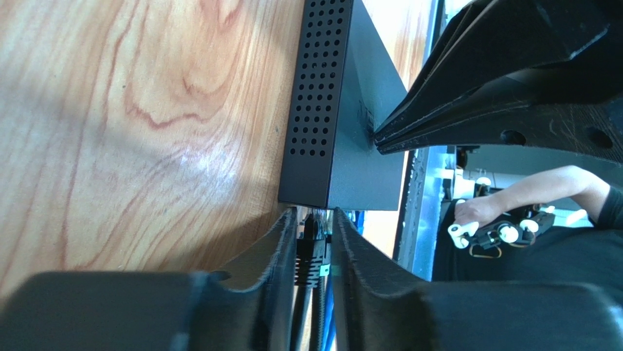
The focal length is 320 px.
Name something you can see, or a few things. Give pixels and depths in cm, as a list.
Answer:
- black plug (310, 247): 14.3 cm

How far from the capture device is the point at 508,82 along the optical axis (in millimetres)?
123

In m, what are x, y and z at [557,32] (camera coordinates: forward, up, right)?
(0.076, 0.036, 0.059)

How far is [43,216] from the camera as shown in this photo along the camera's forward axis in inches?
2.56

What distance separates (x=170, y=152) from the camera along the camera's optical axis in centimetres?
9.1

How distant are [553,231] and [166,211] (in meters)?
1.11

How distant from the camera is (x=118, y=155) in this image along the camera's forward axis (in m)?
0.08

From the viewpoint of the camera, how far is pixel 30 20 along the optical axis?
0.198 feet

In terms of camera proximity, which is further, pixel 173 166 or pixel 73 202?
pixel 173 166

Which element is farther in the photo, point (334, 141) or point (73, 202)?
point (334, 141)

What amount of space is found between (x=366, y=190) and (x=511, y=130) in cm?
8.1

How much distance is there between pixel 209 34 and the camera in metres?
0.10

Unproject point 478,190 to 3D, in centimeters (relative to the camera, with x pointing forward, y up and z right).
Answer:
(111.5, -4.3, 57.8)

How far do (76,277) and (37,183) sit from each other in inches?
1.75

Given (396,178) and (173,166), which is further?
(396,178)

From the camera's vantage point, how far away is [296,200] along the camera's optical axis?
14.1 centimetres

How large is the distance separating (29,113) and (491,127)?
0.14 metres

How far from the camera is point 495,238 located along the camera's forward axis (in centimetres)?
87.0
